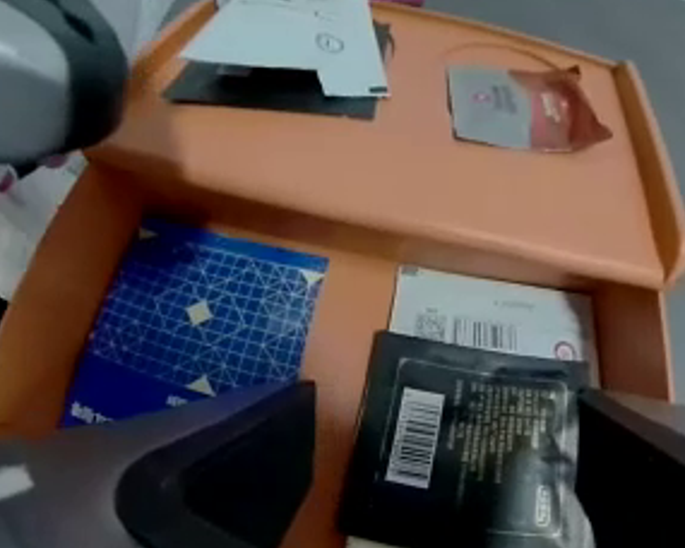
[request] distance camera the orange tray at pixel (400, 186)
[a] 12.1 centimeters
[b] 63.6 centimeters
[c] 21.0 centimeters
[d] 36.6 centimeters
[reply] [a] 12.1 centimeters
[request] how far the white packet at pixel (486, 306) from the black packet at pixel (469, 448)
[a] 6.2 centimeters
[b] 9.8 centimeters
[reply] [a] 6.2 centimeters
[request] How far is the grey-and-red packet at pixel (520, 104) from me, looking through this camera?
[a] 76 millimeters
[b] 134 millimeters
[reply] [b] 134 millimeters
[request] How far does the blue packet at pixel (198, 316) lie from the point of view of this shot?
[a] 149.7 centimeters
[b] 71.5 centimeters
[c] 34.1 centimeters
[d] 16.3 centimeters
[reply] [d] 16.3 centimeters
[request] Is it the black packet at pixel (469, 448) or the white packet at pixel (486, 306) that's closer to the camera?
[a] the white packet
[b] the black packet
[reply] [b] the black packet
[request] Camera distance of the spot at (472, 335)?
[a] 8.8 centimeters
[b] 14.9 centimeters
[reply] [b] 14.9 centimeters
